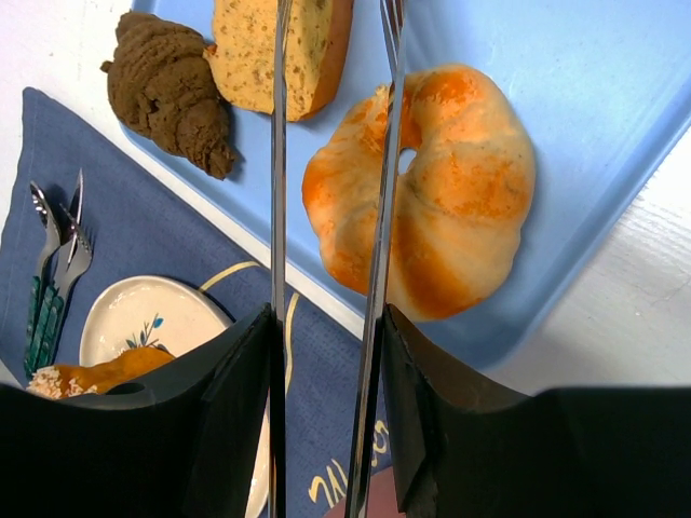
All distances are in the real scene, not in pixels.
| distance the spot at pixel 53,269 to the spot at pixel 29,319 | 2.8 inches |
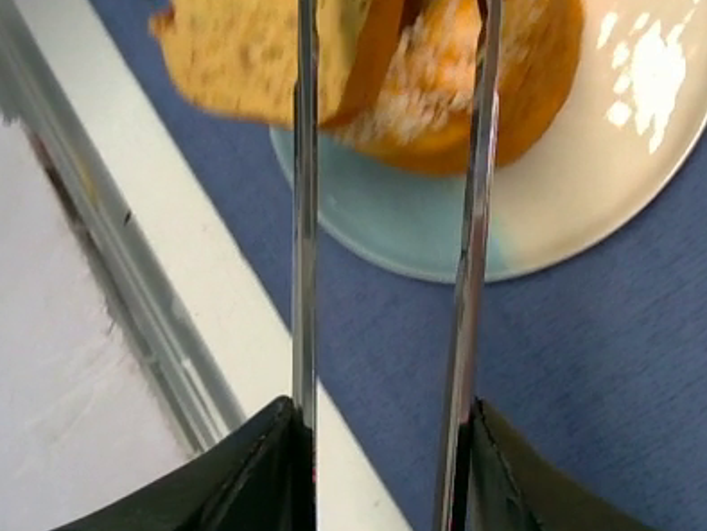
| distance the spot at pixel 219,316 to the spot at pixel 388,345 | 4.1 inches |
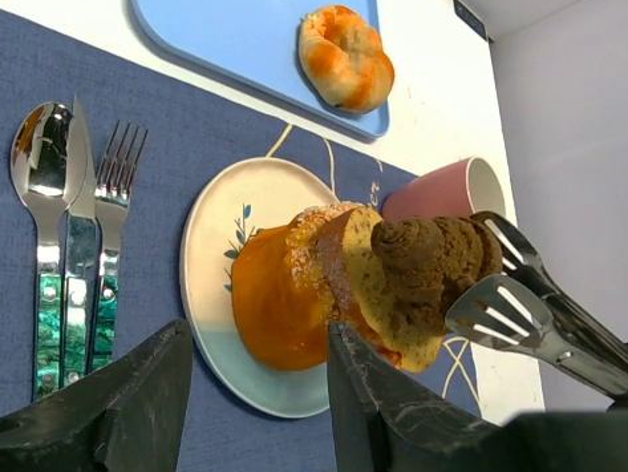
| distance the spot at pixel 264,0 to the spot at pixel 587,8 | 24.9 inches |
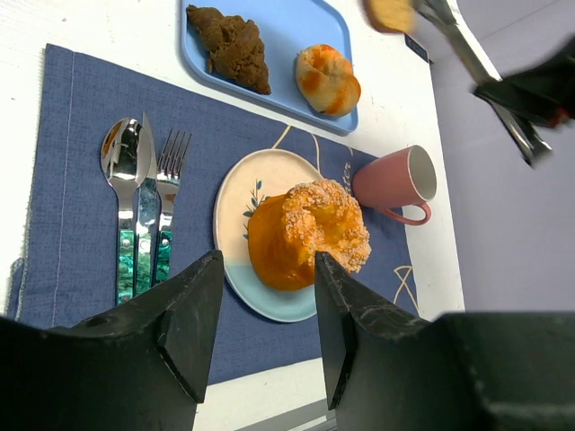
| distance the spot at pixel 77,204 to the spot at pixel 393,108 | 23.5 inches |
